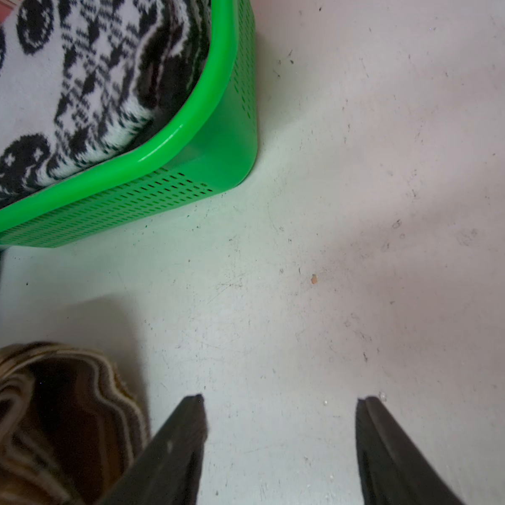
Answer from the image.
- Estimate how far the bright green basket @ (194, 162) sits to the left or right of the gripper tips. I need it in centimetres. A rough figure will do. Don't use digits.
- left six centimetres
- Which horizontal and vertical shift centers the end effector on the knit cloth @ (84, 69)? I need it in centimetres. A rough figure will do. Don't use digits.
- left fifteen centimetres, up eleven centimetres
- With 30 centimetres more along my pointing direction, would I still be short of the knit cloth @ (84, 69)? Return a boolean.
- false
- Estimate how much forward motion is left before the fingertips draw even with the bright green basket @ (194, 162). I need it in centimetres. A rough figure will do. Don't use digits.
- thirteen centimetres
